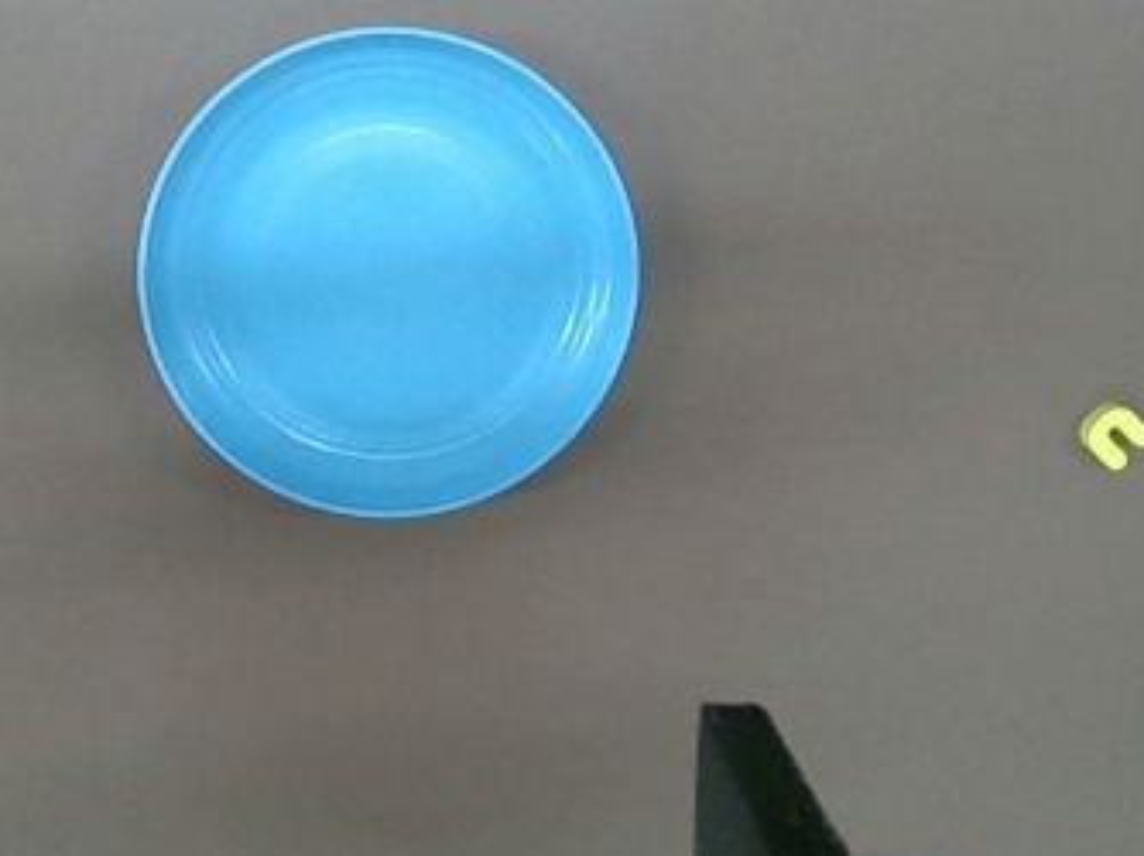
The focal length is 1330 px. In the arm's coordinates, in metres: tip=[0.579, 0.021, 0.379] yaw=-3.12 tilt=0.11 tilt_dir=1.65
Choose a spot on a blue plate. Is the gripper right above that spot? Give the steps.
Blue plate: pixel (388, 237)
Spot straight below the gripper: (362, 207)
Gap right in the picture ≈ 0.011 m
Gap up in the picture ≈ -0.013 m
Picture right, in the arm's axes = (cos(yaw), sin(yaw)) = (cos(-3.12), sin(-3.12)) = (-1.000, -0.022)
Picture up, in the arm's axes = (-sin(yaw), cos(yaw)) = (0.022, -1.000)
Move = gap right * picture right + gap up * picture up = 0.011 * (-1.000, -0.022) + (-0.013) * (0.022, -1.000) = (-0.011, 0.013) m
Target = tip + move = (0.579, 0.021) + (-0.011, 0.013) = (0.568, 0.034) m
Length of the move = sqrt((-0.011)^2 + 0.013^2) = 0.017 m
Lined up (within 0.02 m)? 0.017 < 0.02, so yes
